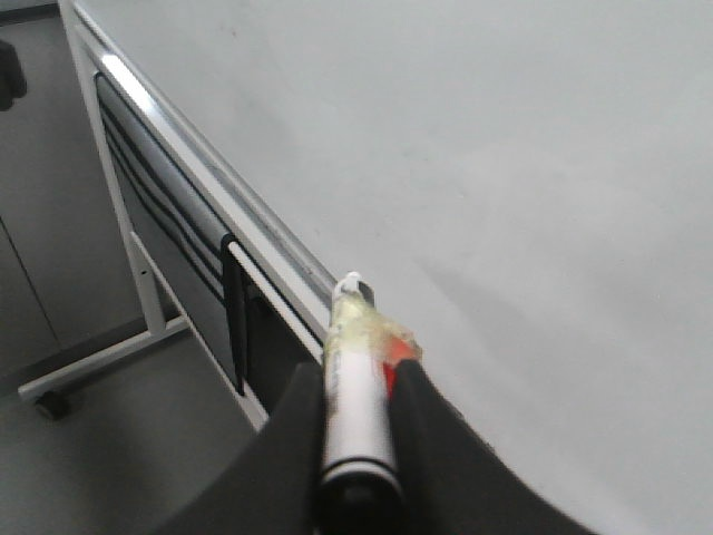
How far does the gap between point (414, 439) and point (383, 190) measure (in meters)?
0.213

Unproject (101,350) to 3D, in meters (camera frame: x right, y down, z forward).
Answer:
(-0.587, 0.214, 1.247)

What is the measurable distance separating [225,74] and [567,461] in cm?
33.5

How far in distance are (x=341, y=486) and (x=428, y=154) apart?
187 millimetres

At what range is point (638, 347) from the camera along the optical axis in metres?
0.193

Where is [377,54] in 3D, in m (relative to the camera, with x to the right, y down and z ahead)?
(0.008, -0.093, 0.252)

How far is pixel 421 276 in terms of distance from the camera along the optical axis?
11.35 inches

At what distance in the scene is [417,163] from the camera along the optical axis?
0.840 feet

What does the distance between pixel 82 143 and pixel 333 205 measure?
730mm

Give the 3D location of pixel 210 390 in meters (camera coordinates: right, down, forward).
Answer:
(-0.352, 0.314, 1.279)

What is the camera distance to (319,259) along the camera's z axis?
385 mm

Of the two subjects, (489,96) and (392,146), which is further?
(392,146)

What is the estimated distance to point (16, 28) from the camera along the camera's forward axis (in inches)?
29.29

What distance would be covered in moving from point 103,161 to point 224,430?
633mm

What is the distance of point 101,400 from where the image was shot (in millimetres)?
1245

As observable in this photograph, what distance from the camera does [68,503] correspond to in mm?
1074

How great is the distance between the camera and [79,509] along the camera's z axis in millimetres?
1067

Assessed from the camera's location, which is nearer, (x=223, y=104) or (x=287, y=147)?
(x=287, y=147)

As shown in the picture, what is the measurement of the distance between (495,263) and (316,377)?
15.1cm

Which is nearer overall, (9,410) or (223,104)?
(223,104)

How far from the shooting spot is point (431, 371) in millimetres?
316

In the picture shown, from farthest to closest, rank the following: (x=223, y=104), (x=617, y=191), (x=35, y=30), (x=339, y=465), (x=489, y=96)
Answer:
(x=35, y=30) > (x=223, y=104) > (x=489, y=96) > (x=617, y=191) > (x=339, y=465)

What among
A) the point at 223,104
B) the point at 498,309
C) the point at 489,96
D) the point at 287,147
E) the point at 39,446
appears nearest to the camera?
the point at 489,96
